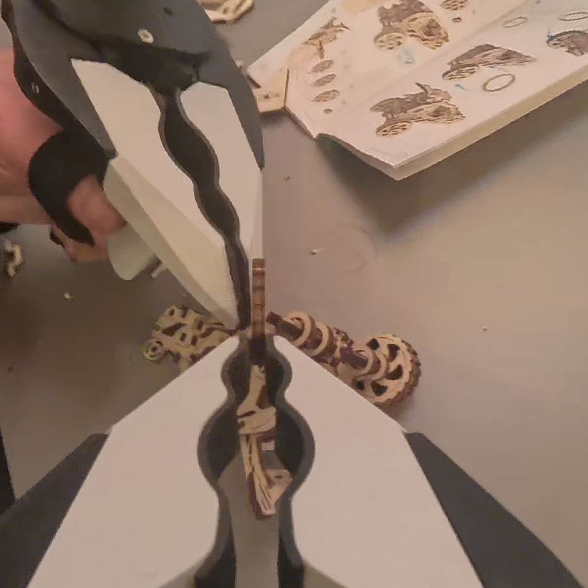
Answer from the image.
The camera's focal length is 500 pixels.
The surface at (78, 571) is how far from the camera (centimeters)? roughly 6.0 centimeters
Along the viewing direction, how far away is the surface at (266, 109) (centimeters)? roughly 34.4 centimeters
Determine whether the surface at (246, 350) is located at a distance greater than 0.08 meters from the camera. yes
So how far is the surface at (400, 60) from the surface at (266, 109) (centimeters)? roughly 8.6 centimeters
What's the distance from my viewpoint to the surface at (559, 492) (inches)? roughly 7.7 inches
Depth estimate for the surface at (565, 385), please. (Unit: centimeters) roughly 22.0 centimeters
